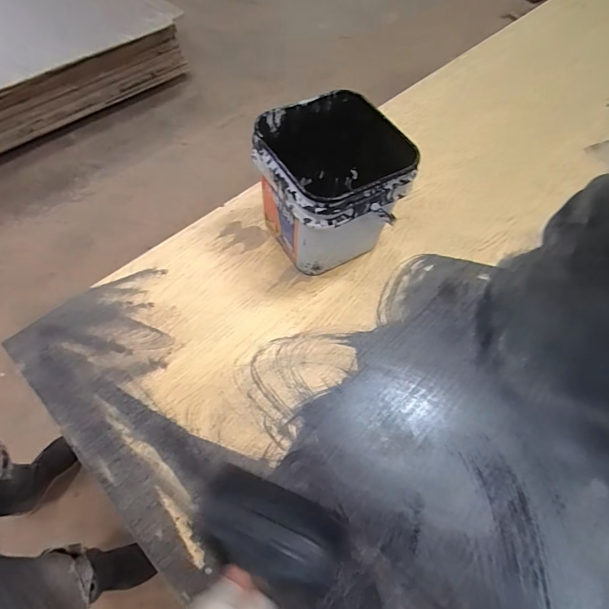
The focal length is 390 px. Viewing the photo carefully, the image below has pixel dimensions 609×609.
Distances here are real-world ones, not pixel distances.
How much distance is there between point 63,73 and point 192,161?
0.66 meters

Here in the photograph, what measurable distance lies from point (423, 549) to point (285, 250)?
1.609ft

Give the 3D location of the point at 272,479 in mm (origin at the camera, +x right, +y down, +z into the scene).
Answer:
(-44, 236, 523)

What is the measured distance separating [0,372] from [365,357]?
1.25 metres

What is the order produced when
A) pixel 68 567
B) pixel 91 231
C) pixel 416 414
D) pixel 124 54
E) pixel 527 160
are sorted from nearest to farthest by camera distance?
pixel 416 414, pixel 68 567, pixel 527 160, pixel 91 231, pixel 124 54

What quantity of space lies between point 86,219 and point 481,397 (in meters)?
1.56

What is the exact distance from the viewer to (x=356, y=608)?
462 mm

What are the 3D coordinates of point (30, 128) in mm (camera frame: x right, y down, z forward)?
(-1155, -742, 1626)

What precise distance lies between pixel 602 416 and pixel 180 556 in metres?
0.64

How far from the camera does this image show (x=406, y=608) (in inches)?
18.22

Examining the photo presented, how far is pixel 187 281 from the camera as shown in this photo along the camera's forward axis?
67.0cm

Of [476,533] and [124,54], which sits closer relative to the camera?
[476,533]

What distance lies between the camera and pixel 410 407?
58.9 cm

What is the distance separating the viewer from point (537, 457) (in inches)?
22.09

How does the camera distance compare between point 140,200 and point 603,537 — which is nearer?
point 603,537

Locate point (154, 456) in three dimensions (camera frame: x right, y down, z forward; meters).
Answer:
(-0.204, 0.207, 0.527)

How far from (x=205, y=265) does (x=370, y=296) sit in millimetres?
299

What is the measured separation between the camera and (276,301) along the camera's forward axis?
66.4 centimetres

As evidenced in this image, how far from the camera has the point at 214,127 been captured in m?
1.80

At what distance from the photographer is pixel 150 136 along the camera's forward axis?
69.13 inches

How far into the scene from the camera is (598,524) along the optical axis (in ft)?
1.71

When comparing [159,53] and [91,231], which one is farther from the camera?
[159,53]

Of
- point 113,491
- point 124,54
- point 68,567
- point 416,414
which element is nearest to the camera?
point 113,491
